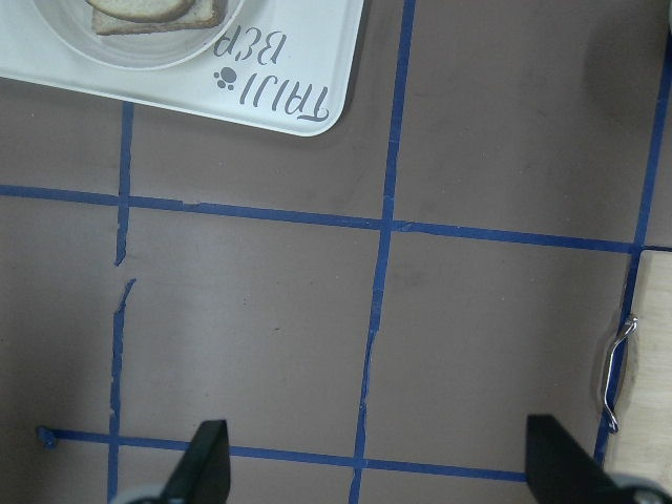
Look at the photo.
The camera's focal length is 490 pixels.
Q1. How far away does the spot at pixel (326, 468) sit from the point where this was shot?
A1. 0.488 m

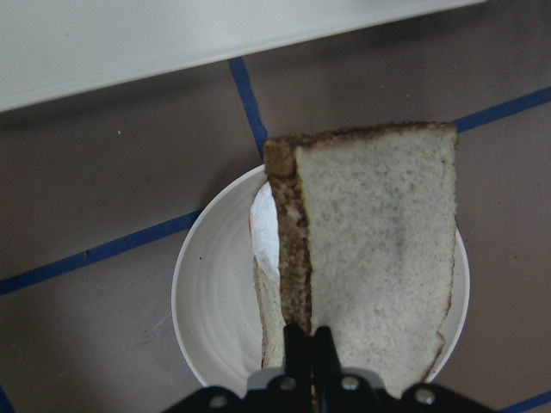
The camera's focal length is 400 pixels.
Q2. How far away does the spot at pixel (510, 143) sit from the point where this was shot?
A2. 0.285 m

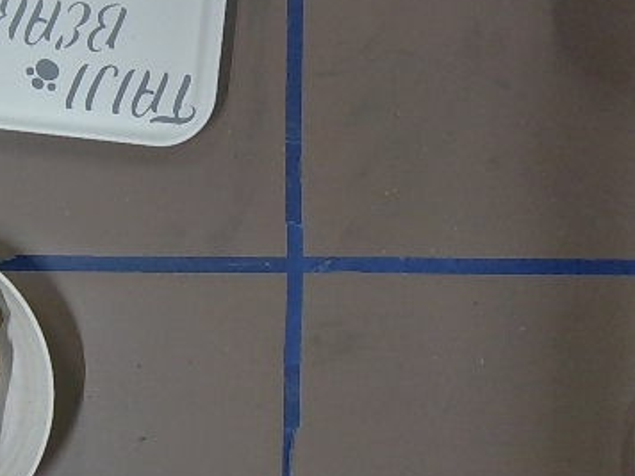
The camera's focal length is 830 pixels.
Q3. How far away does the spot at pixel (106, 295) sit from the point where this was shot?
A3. 0.509 m

